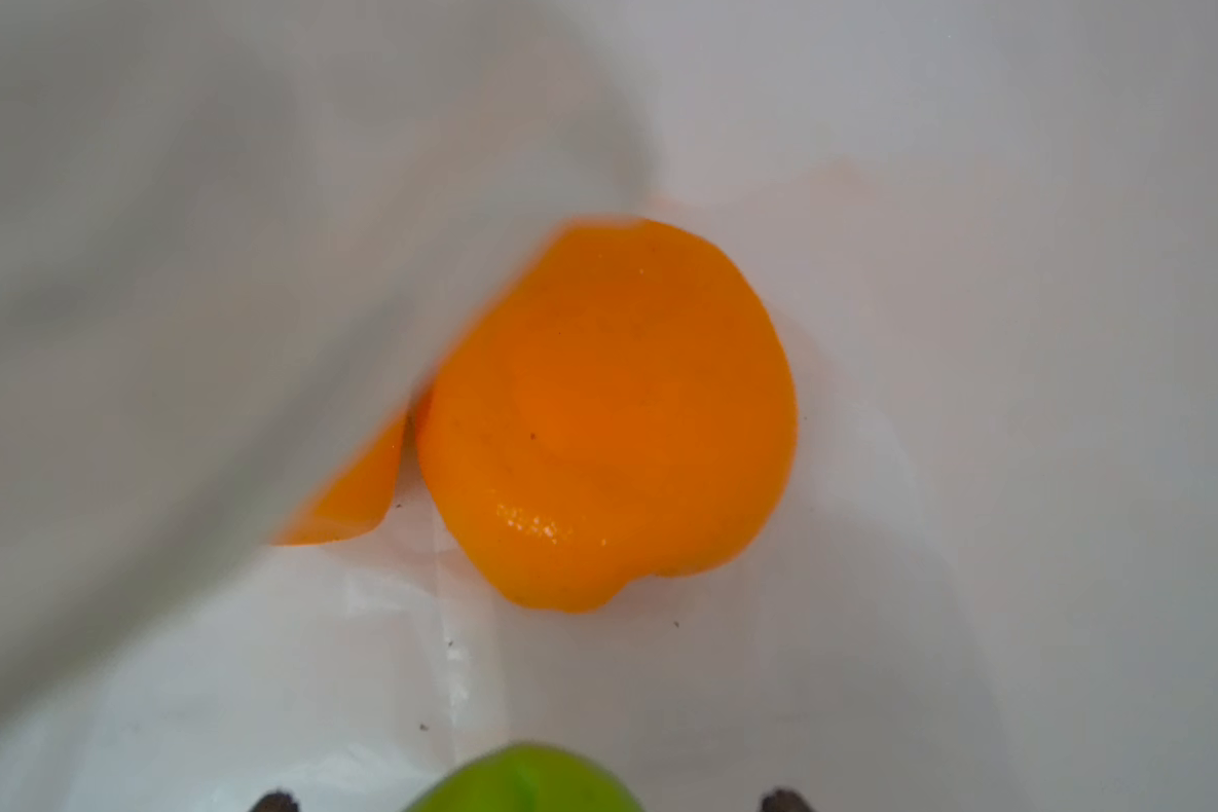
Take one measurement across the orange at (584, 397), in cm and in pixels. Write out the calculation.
Real span ≈ 6.3 cm
Endpoints: (490, 312), (746, 544)
Span in pixels = √((746 - 490)² + (544 - 312)²) = 345 px
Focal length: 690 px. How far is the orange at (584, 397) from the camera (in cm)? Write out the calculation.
Depth = focal length × real span / span in pixels = 690 × 6.3 / 345 = 12.6 cm
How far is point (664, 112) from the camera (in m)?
0.192
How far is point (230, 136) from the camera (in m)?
0.199
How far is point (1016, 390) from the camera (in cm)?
16.7
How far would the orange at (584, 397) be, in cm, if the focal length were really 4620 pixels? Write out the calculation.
Depth = focal length × real span / span in pixels = 4620 × 6.3 / 345 = 84.4 cm
